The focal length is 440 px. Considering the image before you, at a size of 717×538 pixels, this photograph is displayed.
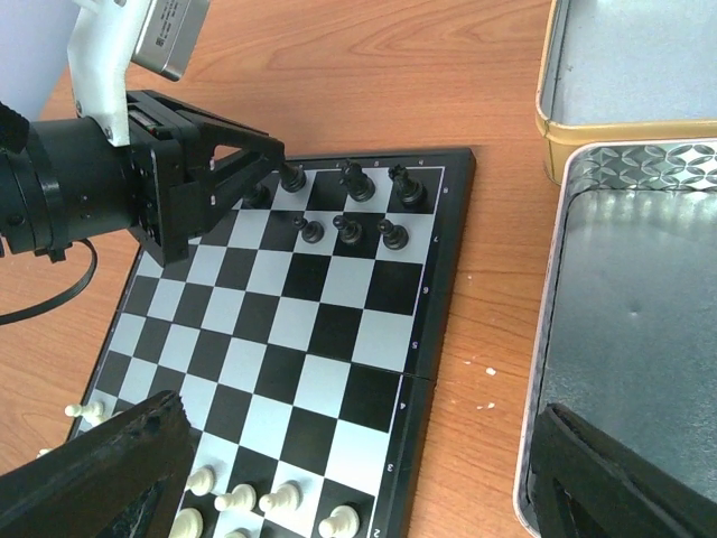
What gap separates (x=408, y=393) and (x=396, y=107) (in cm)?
20.8

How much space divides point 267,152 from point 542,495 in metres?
0.241

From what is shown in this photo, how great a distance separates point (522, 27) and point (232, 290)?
27.4 cm

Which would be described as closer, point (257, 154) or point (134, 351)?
point (257, 154)

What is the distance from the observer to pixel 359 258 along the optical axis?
27.7cm

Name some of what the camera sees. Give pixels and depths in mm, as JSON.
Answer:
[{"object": "board", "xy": [303, 336], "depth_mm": 276}]

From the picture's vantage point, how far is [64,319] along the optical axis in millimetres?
424

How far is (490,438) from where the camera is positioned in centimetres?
22.4

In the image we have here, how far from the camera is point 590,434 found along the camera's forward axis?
74 mm

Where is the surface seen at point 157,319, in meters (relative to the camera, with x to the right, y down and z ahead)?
(-0.157, 0.041, 0.341)

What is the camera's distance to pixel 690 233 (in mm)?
212

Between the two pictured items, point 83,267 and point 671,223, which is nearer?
point 671,223

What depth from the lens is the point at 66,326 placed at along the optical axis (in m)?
0.419

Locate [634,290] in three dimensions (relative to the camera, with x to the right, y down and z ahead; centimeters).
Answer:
(13.7, 1.2, 21.5)

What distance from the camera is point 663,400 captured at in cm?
19.5

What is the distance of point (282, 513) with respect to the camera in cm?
24.3

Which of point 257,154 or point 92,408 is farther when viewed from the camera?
point 92,408

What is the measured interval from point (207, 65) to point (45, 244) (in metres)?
0.336
